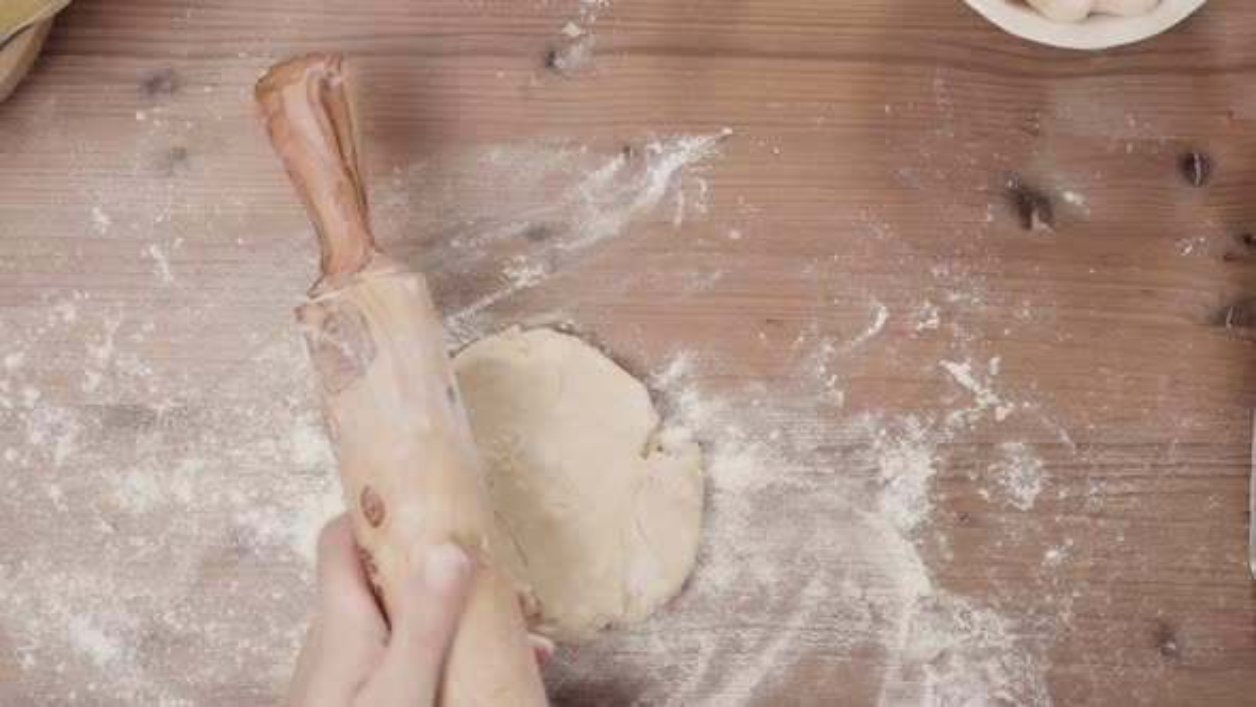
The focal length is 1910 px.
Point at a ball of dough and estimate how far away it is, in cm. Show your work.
Location: (582, 480)
Endpoints: (511, 329), (643, 618)
Span in the image = sqrt((643 - 511)^2 + (618 - 329)^2) = 318 px
Real span ≈ 14.0 cm
Depth = focal length * real span / span in the image = 1910 * 14.0 / 318 = 84.1 cm
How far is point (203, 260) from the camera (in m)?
0.874
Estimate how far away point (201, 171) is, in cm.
87.5
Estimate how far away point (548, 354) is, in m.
0.848
